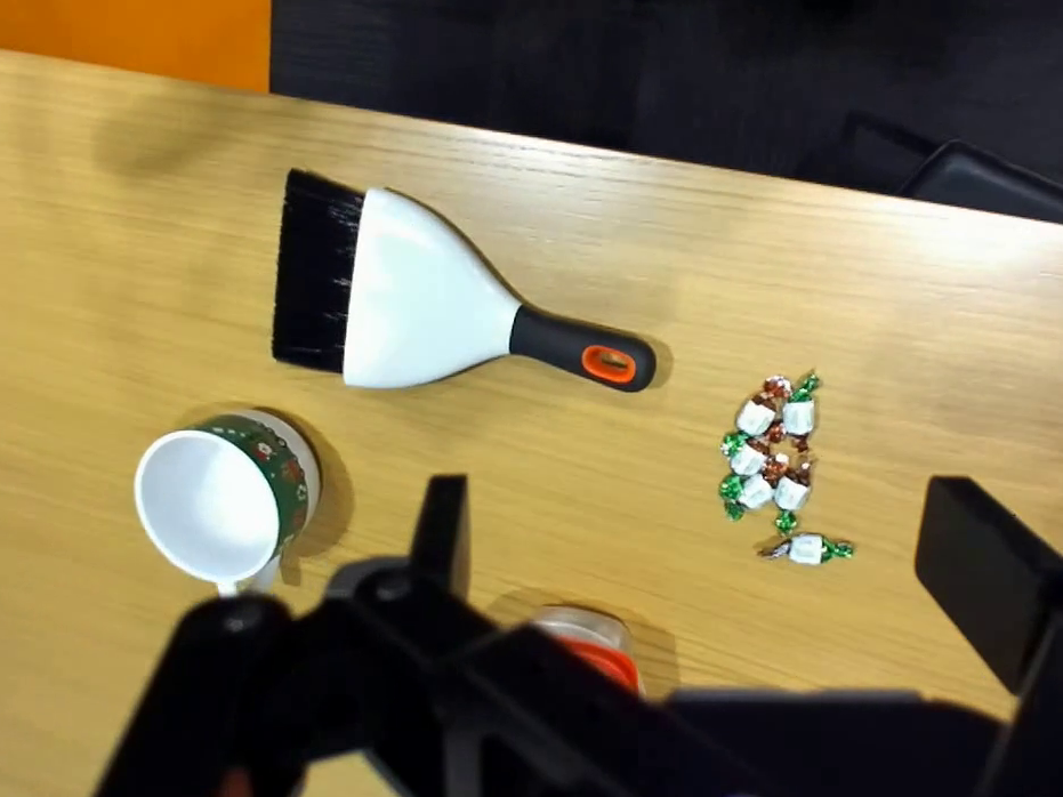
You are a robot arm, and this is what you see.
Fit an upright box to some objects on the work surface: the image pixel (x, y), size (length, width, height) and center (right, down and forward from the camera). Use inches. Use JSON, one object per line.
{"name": "black and white brush", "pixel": [375, 289], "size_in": [11.4, 5.6, 1.4], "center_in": [-2.2, -2.4, 23.5]}

